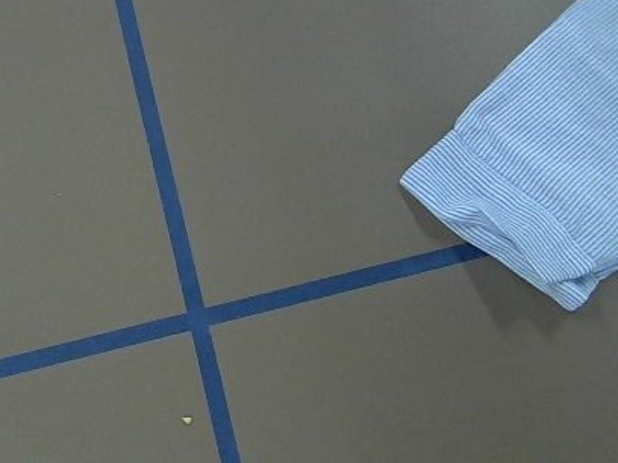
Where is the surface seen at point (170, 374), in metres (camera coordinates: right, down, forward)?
(-0.074, 0.077, 0.373)

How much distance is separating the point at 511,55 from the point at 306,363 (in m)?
0.215

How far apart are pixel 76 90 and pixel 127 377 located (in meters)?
0.166

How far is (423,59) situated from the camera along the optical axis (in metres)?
0.418

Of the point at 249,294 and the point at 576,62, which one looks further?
the point at 576,62

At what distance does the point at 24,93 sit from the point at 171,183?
102mm

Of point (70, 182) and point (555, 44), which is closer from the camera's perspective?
point (70, 182)

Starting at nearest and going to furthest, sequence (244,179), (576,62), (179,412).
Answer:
(179,412), (244,179), (576,62)

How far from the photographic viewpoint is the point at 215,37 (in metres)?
0.409

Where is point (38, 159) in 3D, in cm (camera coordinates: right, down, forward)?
(-15.3, -4.1, 38.7)

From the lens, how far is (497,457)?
0.381 m

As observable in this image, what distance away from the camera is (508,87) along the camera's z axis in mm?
415

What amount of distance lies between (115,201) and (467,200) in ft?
0.639

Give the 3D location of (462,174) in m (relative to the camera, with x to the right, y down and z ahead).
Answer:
(0.085, -0.032, 0.401)

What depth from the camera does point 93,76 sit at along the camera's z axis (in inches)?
15.69

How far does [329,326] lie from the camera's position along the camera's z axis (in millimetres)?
385

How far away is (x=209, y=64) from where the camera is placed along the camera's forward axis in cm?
40.6

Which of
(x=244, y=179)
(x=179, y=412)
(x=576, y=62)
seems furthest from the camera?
(x=576, y=62)

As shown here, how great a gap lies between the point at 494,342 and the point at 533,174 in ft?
0.310

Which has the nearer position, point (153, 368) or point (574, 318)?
point (153, 368)

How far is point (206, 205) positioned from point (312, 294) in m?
0.077

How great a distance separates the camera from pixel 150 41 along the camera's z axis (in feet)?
1.330

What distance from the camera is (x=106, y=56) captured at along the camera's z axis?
1.316ft
